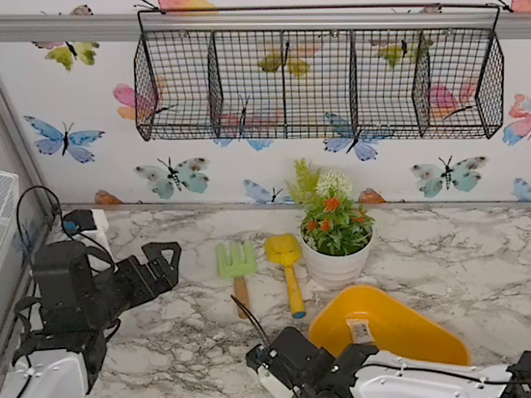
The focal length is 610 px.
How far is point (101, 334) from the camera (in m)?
0.70
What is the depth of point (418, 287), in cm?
110.9
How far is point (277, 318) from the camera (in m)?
1.06
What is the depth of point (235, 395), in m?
0.97
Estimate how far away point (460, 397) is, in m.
0.56
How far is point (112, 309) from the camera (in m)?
0.76
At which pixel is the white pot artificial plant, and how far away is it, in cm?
(335, 231), 98.6 cm
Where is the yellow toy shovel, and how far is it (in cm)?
(285, 249), 113.6 cm
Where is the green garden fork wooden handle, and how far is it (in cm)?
(233, 264), 113.7 cm
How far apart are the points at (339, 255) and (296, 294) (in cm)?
11.8
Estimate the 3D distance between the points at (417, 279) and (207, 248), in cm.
40.5
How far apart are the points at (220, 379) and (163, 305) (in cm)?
18.9
